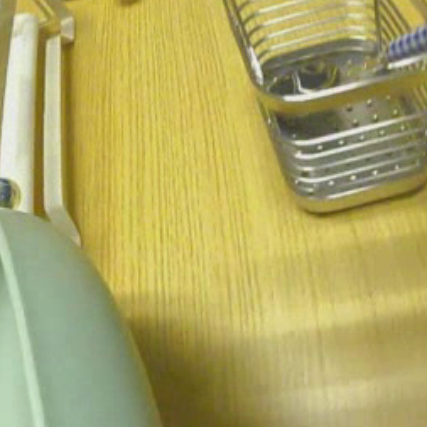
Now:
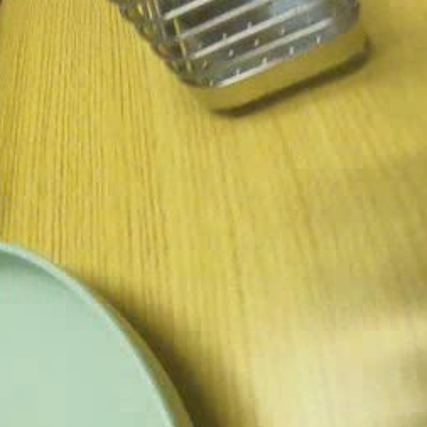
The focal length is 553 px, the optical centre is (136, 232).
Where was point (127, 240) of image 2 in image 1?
[226, 306]
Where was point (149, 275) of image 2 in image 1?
[247, 336]
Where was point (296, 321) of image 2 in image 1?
[362, 380]
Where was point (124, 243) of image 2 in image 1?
[224, 307]
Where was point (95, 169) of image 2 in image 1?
[193, 239]
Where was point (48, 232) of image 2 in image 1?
[150, 289]
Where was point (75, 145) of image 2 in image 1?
[171, 214]
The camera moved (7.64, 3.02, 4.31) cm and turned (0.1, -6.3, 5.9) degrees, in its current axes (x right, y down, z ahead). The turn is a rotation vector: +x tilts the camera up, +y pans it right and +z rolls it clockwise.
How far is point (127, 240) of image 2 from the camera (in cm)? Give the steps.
Same point in image 1: (226, 306)
Lens distortion: too large to triangulate
Estimated depth ≈ 20.2 cm
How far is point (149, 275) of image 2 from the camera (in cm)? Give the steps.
Same point in image 1: (247, 336)
Lens distortion: too large to triangulate
Estimated depth ≈ 19.0 cm
